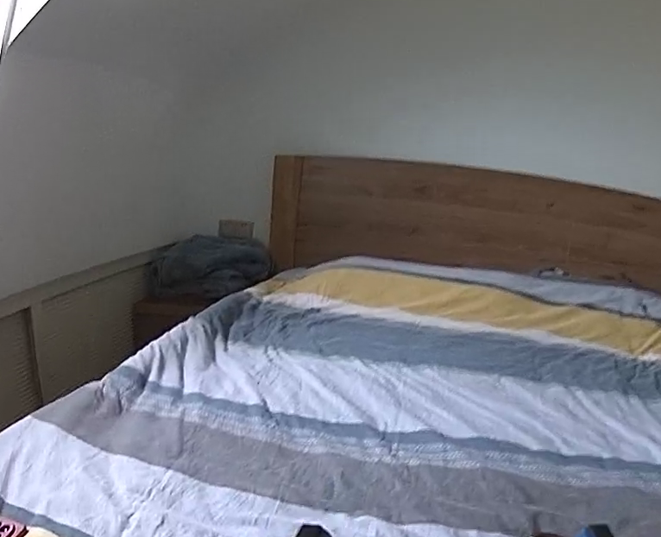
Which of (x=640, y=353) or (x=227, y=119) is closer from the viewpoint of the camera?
(x=640, y=353)

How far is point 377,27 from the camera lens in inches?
80.60

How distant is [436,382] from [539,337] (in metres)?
0.533

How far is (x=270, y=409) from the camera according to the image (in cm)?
94.9

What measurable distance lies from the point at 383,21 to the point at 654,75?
110.5 cm

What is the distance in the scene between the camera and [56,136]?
1512mm

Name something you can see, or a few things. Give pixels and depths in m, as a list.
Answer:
- bed [429,420]: 0.918 m

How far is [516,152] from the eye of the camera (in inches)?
77.00

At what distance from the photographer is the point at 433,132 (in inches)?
80.19

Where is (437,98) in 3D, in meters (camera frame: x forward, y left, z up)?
(2.020, -0.386, 0.688)

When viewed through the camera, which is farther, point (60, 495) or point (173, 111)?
point (173, 111)

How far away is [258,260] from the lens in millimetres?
2185

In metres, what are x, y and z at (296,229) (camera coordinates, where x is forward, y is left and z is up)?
(2.196, 0.143, 0.164)

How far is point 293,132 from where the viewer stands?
7.190ft

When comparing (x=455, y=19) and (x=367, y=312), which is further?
(x=455, y=19)

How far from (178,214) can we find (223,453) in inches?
67.88

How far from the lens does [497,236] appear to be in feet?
6.451

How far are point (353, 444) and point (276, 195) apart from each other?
1507mm
